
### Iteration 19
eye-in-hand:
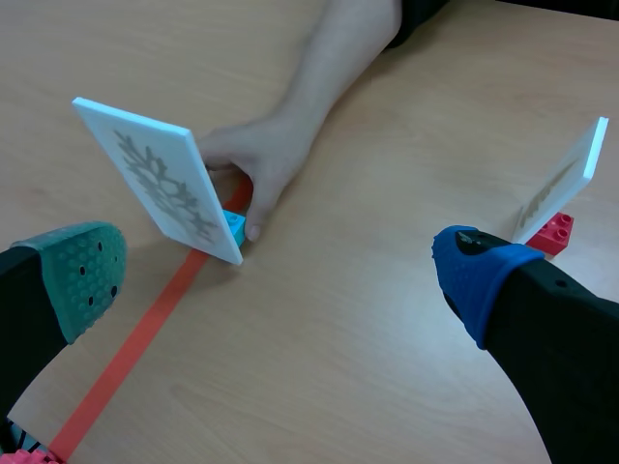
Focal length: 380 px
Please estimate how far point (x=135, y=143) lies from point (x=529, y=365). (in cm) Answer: 23.6 cm
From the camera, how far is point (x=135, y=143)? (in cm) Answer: 23.4 cm
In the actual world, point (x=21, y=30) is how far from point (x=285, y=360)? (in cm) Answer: 67.7 cm

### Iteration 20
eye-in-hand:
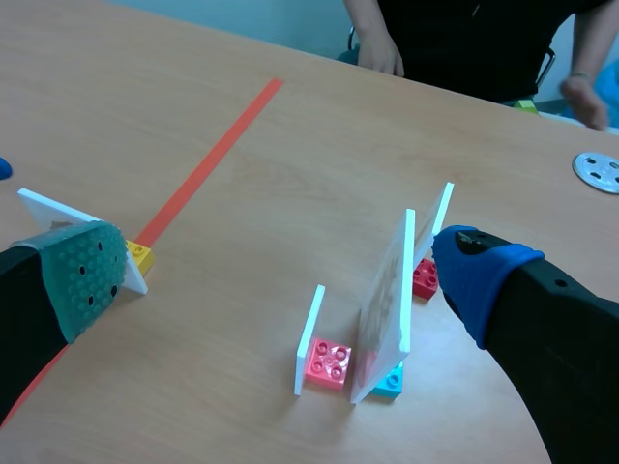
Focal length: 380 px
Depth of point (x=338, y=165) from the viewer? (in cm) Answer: 47.9 cm
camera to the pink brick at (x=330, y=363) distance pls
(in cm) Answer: 31.3 cm
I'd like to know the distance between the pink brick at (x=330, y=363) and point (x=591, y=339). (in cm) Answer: 26.8 cm
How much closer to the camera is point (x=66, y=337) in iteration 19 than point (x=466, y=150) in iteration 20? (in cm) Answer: 42.4 cm
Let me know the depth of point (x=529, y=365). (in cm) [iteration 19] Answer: 7.9 cm

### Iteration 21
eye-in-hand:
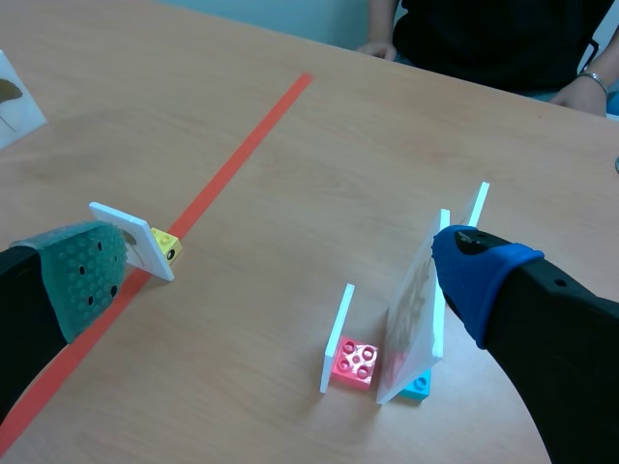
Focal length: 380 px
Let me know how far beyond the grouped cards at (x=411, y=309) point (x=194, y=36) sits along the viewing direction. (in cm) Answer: 38.8 cm
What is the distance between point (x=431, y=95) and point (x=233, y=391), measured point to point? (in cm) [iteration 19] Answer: 38.0 cm
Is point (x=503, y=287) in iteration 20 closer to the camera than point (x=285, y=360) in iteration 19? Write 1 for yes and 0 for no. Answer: 1

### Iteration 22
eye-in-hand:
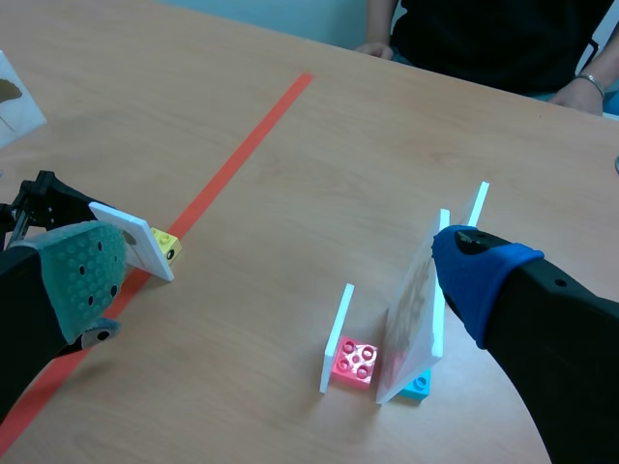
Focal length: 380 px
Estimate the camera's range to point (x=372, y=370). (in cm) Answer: 32.6 cm
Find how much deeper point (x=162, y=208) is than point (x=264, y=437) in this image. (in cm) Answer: 12.8 cm
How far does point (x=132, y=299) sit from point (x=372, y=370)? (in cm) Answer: 23.1 cm
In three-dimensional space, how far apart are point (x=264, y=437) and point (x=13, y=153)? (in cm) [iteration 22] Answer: 45.9 cm
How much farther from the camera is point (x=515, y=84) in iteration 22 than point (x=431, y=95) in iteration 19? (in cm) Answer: 28.2 cm
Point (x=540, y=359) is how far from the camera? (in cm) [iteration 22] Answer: 7.5 cm
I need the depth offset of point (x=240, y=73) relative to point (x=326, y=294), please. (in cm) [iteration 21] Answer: 21.1 cm
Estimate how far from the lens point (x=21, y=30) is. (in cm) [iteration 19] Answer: 59.4 cm
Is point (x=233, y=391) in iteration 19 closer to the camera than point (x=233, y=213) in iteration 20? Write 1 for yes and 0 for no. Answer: 1
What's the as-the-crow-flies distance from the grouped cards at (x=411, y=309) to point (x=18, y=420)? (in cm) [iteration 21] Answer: 31.4 cm
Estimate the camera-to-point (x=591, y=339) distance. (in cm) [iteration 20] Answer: 6.4 cm
